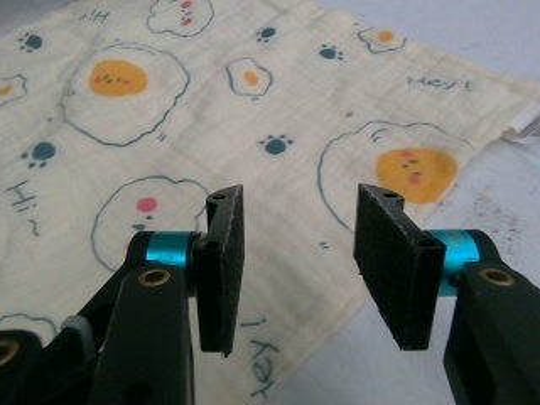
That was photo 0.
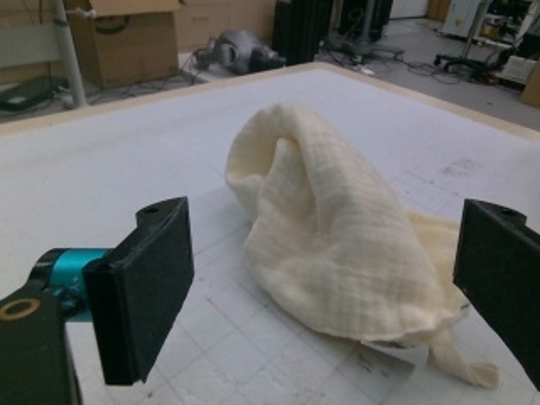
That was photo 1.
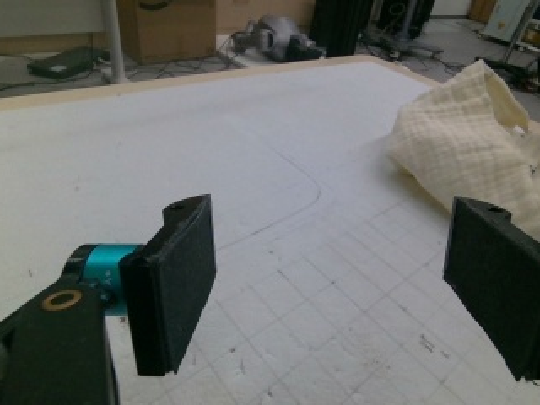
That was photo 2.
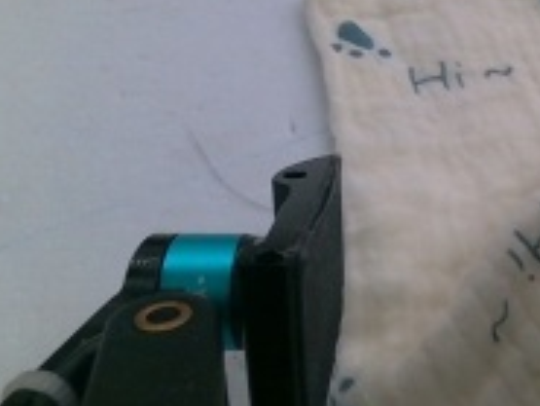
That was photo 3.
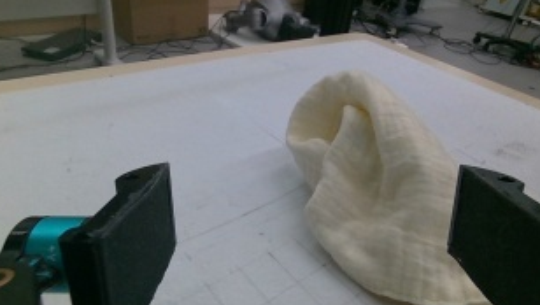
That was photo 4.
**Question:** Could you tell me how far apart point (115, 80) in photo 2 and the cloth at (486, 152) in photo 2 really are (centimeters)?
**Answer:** Close to 190.0 cm.

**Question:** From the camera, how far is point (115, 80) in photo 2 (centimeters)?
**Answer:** 182.5 cm, roughly.

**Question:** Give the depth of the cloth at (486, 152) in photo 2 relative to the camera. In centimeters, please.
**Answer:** Depth: 25.2 cm.

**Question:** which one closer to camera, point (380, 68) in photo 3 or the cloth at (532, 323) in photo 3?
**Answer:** Looks like the cloth at (532, 323) in photo 3.

